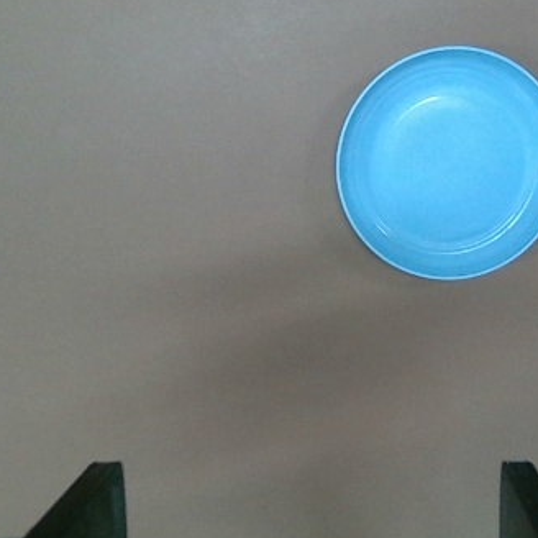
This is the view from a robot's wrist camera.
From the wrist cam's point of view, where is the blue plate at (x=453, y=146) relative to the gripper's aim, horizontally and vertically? 0.095 metres to the right, 0.104 metres up.
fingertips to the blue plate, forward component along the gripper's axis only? 0.398 metres.
